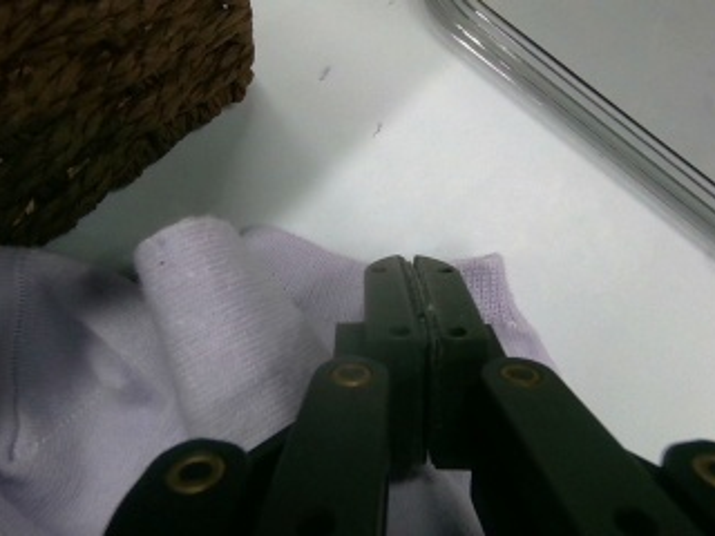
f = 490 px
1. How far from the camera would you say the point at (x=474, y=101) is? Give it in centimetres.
about 13.7 centimetres
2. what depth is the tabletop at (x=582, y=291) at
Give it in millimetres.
about 122 millimetres
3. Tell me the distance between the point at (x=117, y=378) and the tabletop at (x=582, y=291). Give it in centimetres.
about 10.6 centimetres
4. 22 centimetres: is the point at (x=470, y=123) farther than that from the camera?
no
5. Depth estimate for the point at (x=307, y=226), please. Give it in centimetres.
about 11.7 centimetres
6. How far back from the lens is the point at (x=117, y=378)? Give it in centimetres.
about 8.3 centimetres
